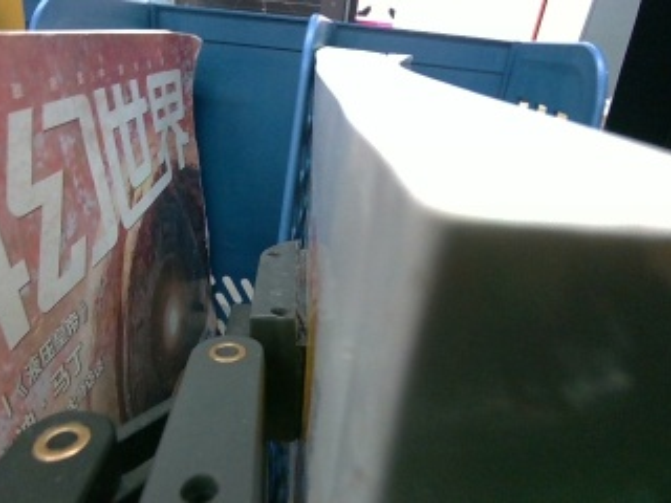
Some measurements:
[request] What distance separates point <149, 436> from the camera?
[reply] The depth is 7.4 centimeters.
[request] What distance separates the red magazine at <15, 239> from the camera?
[reply] The depth is 8.1 centimeters.
[request] What distance separates point <208, 386> from the camera?
[reply] The depth is 7.0 centimeters.
[request] What distance separates point <393, 32> from the camera?
[reply] The depth is 20.3 centimeters.
[request] What distance separates point <214, 57> from the camera?
[reply] The depth is 20.7 centimeters.
[request] What distance separates point <598, 116> from the camera?
[reply] The depth is 13.2 centimeters.
[request] Looking at this photo, is point <160, 311> or point <223, 216> farther from where the picture was taken?
[reply] Point <223, 216> is the more distant one.
[request] For the log: distance between point <160, 311> and the red magazine at <15, 239>?
[reply] 8.2 centimeters
